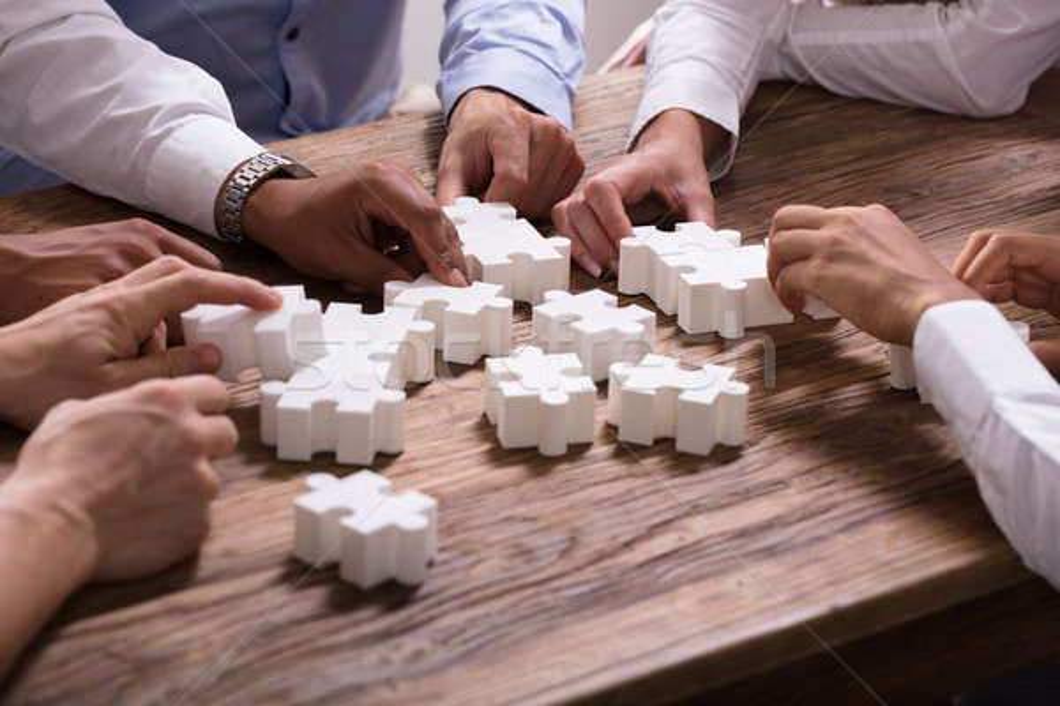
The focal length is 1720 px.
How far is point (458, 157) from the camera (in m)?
1.230
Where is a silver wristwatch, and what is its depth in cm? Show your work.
Position in the image: (248, 187)
Edges: (218, 233), (283, 157)
Size in pixels = sqrt((283 - 218)^2 + (233 - 157)^2) = 100 px
Physical size ≈ 6.7 cm
Distance = focal length * physical size / size in pixels = 1720 * 6.7 / 100 = 115.2 cm
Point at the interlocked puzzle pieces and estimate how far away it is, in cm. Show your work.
Position in the image: (704, 279)
Edges: (620, 249), (832, 316)
Size in pixels = sqrt((832 - 620)^2 + (316 - 249)^2) = 222 px
Physical size ≈ 14.0 cm
Distance = focal length * physical size / size in pixels = 1720 * 14.0 / 222 = 108.5 cm
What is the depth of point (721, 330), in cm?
107.1
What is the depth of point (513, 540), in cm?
88.6
